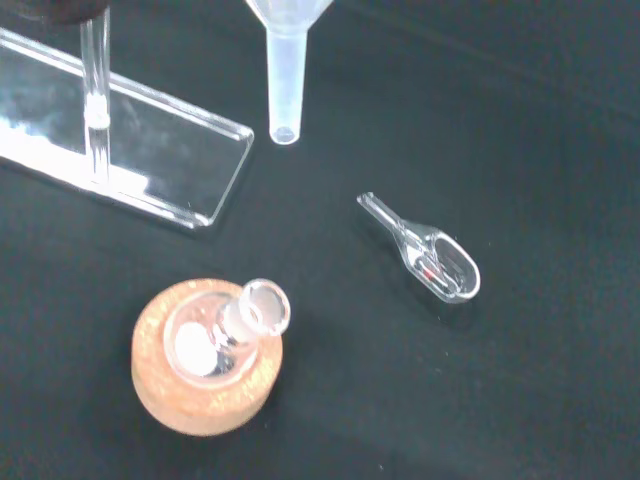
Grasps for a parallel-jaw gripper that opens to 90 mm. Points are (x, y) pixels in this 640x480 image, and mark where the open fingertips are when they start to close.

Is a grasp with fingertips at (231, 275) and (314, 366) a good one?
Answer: Yes

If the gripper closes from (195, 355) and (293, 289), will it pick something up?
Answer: Yes

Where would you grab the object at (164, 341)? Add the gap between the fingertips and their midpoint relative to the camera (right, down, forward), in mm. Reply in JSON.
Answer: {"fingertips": [[240, 271], [285, 397]], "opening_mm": 71, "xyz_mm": [-30, 45, 306]}

